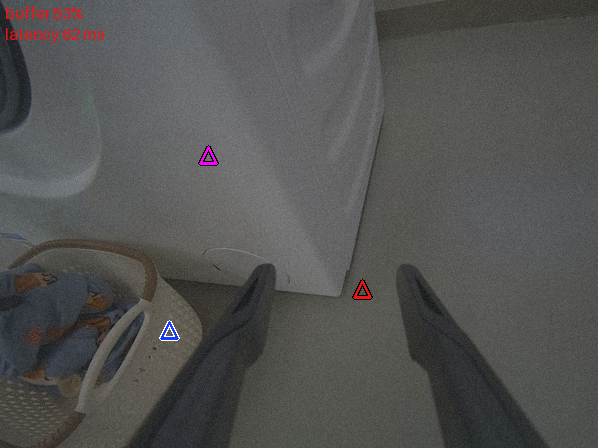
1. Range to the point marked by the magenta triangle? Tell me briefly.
Roughly 0.216 m from the viewpoint.
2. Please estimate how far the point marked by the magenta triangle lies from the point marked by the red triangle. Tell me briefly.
Roughly 0.265 m.
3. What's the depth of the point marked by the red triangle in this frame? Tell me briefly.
Roughly 0.395 m.
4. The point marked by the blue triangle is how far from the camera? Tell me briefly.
0.356 m.
